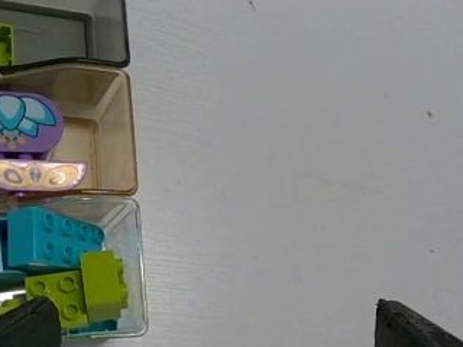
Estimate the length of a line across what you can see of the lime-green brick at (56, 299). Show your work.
Real size ≈ 3.0 cm
Edges: (52, 274), (61, 325)
Size in the image = √((61 − 52)² + (325 − 274)²) = 52 px
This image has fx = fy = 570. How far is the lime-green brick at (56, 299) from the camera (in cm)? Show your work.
Depth = focal length × real size ÷ size in the image = 570 × 3.0 ÷ 52 = 32.9 cm
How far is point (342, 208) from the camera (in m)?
0.484
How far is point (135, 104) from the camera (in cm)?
41.8
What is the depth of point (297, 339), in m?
0.436
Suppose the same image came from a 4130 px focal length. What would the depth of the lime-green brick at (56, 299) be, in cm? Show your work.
Depth = focal length × real size ÷ size in the image = 4130 × 3.0 ÷ 52 = 238.3 cm
